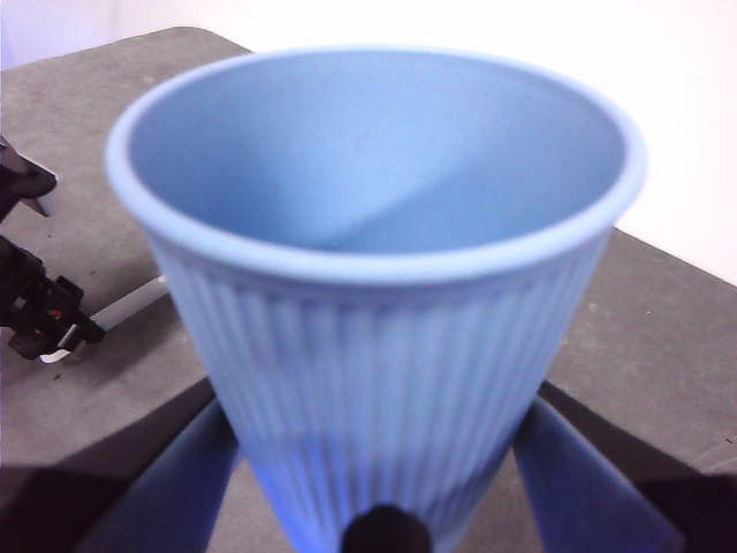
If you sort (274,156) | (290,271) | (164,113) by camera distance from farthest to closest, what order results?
(274,156)
(164,113)
(290,271)

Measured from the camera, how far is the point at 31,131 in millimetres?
649

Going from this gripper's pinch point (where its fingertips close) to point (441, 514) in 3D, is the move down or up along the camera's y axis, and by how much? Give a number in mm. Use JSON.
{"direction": "down", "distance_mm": 18}

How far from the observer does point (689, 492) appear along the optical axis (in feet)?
0.221

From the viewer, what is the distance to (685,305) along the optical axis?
0.659 meters

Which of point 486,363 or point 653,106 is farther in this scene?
point 653,106

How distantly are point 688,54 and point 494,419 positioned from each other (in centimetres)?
66.0

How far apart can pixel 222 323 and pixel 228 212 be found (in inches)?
1.75

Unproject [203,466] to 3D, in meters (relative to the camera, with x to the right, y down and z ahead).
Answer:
(-0.034, 0.037, 0.100)

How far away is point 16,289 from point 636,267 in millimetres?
683

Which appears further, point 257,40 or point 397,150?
point 257,40

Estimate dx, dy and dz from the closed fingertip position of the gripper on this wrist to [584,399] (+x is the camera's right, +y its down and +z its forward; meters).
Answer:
(0.208, 0.099, 0.390)

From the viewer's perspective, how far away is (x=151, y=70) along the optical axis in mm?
809

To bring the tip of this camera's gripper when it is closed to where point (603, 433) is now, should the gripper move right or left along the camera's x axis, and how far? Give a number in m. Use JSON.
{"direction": "right", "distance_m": 0.041}

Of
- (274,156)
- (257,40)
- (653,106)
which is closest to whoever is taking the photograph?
(274,156)

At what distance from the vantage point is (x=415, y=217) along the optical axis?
0.123 metres

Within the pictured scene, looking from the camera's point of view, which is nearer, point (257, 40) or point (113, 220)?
point (113, 220)

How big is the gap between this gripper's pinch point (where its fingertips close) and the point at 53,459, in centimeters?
36.6

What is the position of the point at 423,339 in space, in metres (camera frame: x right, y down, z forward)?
(0.005, 0.007, 0.060)

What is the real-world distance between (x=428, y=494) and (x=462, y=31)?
0.728m

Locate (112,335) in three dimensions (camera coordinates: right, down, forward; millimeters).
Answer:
(-238, 55, 469)

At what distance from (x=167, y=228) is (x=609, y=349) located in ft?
1.960

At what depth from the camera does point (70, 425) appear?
406 millimetres

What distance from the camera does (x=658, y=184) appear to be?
68.6 cm

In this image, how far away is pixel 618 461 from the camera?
0.085 m

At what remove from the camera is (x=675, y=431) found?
51.7cm

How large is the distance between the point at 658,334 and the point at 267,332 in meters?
0.649
